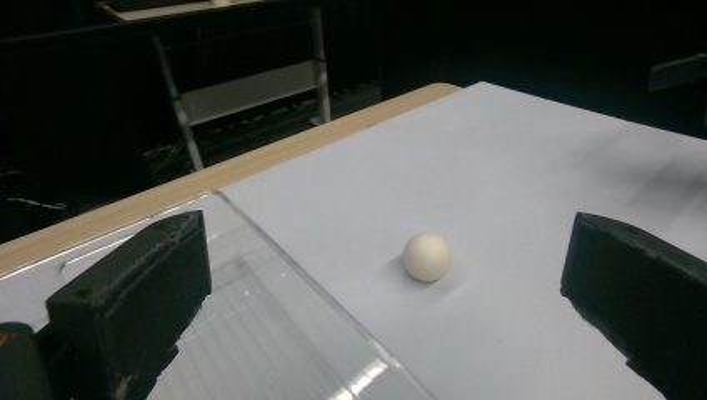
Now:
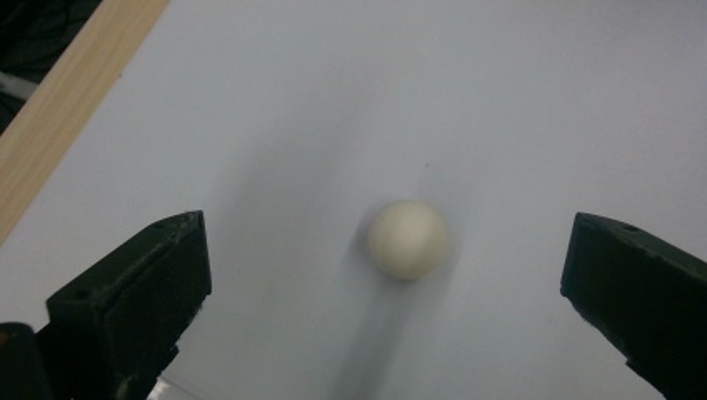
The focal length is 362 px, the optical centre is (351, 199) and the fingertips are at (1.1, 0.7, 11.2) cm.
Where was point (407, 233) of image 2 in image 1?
[424, 248]
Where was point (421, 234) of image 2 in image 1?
[435, 252]
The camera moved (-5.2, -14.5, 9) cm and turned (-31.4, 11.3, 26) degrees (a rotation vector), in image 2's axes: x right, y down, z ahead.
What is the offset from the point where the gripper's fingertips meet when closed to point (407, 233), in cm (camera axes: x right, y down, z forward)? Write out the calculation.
Same point in image 1: (424, 248)
Lens distortion: small
Without the rotation = (424, 248) rotated by (31.4, -11.3, -26) degrees = (323, 23)
Shift in y = 23 - 233 = -210 px
Pixels from centre = 23 - 199 = -176 px
Depth = (focal length * move down - pixels from centre * move ahead) / shift = (362 * (-14.5) - (-176) * 9) / (-210) = (-5249 - (-1584)) / (-210) = -3665 / (-210) = 17.5 cm
Right of the camera = (x - centre x) * depth / focal length = (407 - 351) * 17.5 / 362 = 2.7 cm
Down from the camera = (y - centre y) * depth / focal length = (233 - 199) * 17.5 / 362 = 1.6 cm
From the fingertips = (right, down, depth) - fingertips = (2.7, 1.6, 17.5) - (1.1, 0.7, 11.2) = (1.6, 0.9, 6.3) cm
Would the fingertips close on that exact spot? no
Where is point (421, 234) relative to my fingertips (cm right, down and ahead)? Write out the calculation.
Same point in image 1: (435, 252)
Lens distortion: small
Without the rotation = (435, 252) rotated by (31.4, -11.3, -26) degrees = (335, 23)
Shift in y = 23 - 234 = -211 px
Pixels from centre = 23 - 199 = -176 px
Depth = (focal length * move down - pixels from centre * move ahead) / shift = (362 * (-14.5) - (-176) * 9) / (-211) = (-5249 - (-1584)) / (-211) = -3665 / (-211) = 17.4 cm
Right of the camera = (x - centre x) * depth / focal length = (421 - 351) * 17.4 / 362 = 3.4 cm
Down from the camera = (y - centre y) * depth / focal length = (234 - 199) * 17.4 / 362 = 1.7 cm
From the fingertips = (right, down, depth) - fingertips = (3.4, 1.7, 17.4) - (1.1, 0.7, 11.2) = (2.3, 1.0, 6.2) cm
Would the fingertips close on that exact spot? no
